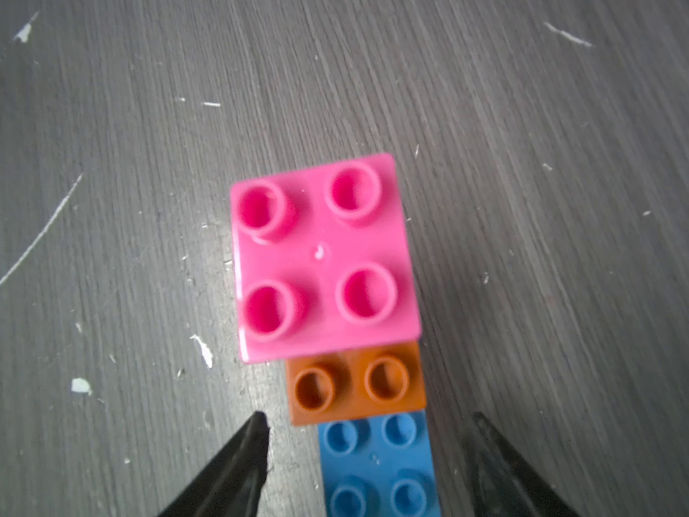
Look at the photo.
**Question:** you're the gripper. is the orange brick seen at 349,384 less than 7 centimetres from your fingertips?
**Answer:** yes

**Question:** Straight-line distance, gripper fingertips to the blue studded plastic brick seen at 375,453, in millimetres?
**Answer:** 19 millimetres

